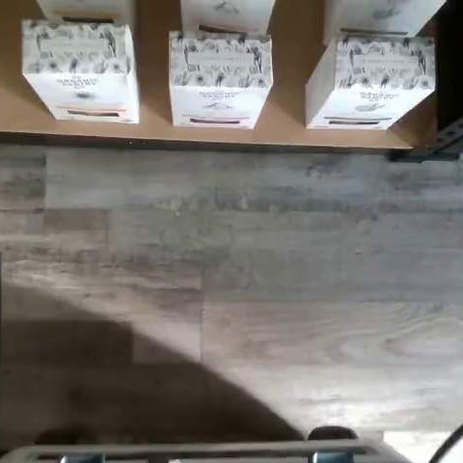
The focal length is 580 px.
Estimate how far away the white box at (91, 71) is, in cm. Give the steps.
Real span ~ 12.9 cm
Opposite edges: (24, 68), (136, 74)
Span in the image = sqrt((136 - 24)**2 + (74 - 68)**2) = 112 px
Depth = focal length * real span / span in the image = 580 * 12.9 / 112 = 66.8 cm
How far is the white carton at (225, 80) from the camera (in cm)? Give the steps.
Real span ~ 11.9 cm
Opposite edges: (170, 78), (272, 82)
Span in the image = sqrt((272 - 170)**2 + (82 - 78)**2) = 102 px
Depth = focal length * real span / span in the image = 580 * 11.9 / 102 = 67.7 cm
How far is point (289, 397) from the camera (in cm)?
89.7
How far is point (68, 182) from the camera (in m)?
0.910
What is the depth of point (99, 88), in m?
0.714
